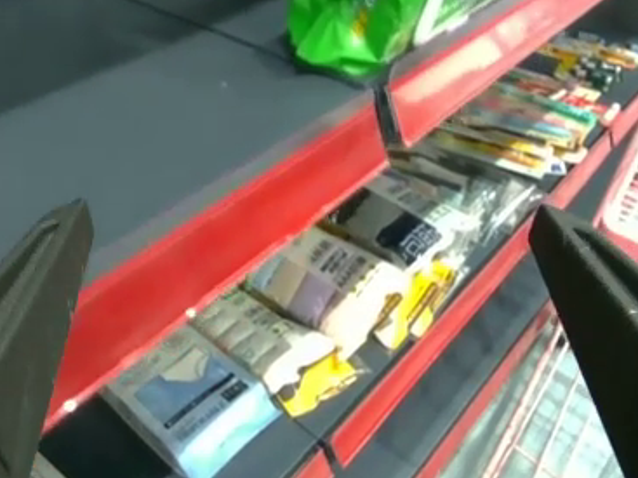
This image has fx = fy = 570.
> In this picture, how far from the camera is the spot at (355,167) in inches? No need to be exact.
~13 inches
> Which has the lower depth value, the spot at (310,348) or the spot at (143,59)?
The spot at (143,59)
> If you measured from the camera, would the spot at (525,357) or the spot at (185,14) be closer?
The spot at (185,14)
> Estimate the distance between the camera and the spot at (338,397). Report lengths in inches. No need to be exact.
~26 inches
